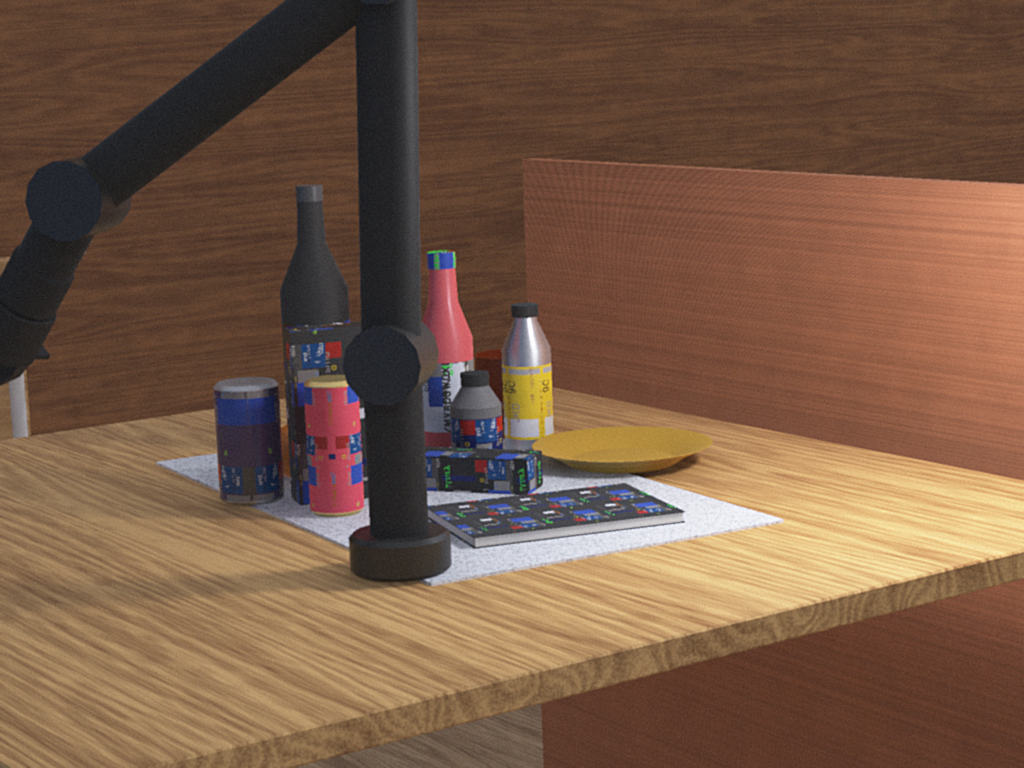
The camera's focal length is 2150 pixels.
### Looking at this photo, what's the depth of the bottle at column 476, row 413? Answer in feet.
7.3ft.

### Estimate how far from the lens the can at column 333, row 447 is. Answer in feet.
6.8ft.

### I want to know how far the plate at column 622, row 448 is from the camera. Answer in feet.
7.8ft.

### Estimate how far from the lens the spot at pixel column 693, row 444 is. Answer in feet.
7.6ft.

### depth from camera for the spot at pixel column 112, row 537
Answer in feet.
6.8ft.

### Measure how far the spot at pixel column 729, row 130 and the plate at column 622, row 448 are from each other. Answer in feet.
11.4ft.

